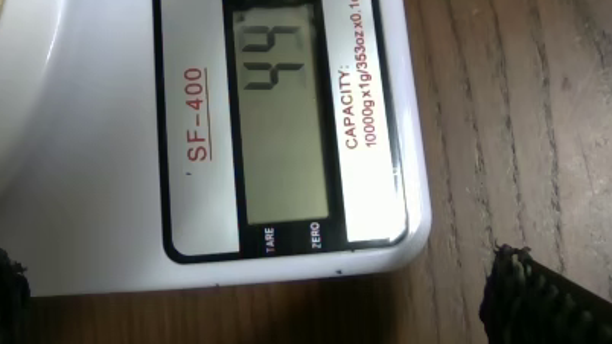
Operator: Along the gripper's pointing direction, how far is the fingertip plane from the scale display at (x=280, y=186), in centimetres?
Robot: Around 2.4 cm forward.
